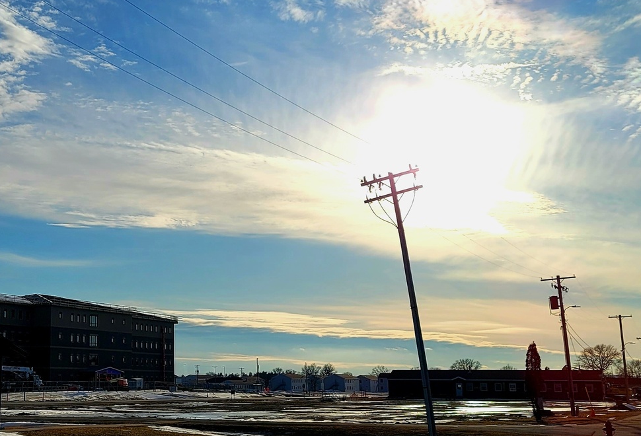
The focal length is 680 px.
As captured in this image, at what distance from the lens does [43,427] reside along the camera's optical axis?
110ft

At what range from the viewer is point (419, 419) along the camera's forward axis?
153 feet

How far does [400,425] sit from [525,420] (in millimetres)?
9612

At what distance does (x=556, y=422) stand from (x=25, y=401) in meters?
57.4

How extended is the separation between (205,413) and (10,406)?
55.4ft

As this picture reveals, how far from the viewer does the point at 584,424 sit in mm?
40373

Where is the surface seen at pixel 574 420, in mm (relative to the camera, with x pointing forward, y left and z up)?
(44646, -16720, -13326)

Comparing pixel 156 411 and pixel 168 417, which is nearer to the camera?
pixel 168 417

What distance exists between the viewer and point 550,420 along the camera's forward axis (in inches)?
1745

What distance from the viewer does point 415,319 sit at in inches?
1029

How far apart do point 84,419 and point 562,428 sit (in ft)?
93.5

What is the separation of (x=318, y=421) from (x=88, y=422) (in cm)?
1405

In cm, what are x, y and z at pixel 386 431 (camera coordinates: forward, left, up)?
(3529, -345, -1110)

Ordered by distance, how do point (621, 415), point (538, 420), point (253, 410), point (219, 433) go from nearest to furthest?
point (219, 433)
point (538, 420)
point (621, 415)
point (253, 410)

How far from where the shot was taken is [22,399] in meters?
76.8

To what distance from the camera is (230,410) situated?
61.5m

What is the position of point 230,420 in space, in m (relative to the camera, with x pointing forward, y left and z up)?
(44.56, 5.86, -13.26)

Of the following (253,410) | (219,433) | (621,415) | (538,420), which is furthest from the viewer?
(253,410)

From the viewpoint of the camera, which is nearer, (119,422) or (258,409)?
(119,422)

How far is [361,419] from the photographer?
48.0m

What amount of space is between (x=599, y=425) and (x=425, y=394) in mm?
20268

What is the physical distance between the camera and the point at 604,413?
2229 inches

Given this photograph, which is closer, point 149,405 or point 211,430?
point 211,430
